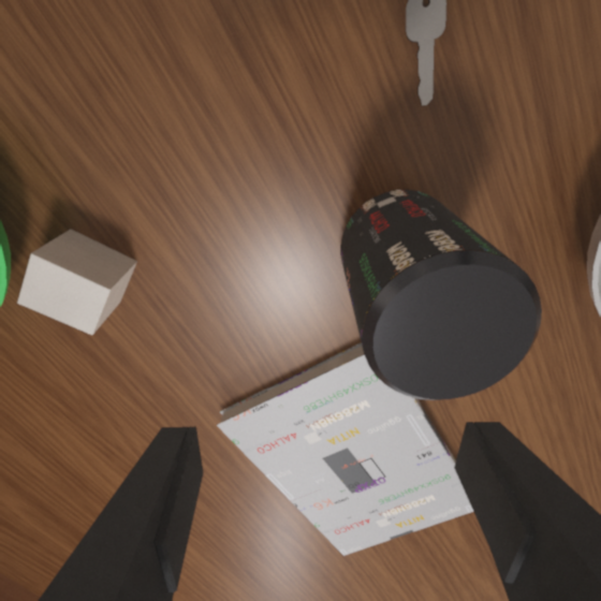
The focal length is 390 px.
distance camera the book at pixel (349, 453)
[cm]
32.9
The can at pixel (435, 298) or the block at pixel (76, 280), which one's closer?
can
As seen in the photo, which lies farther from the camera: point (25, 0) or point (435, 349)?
point (25, 0)
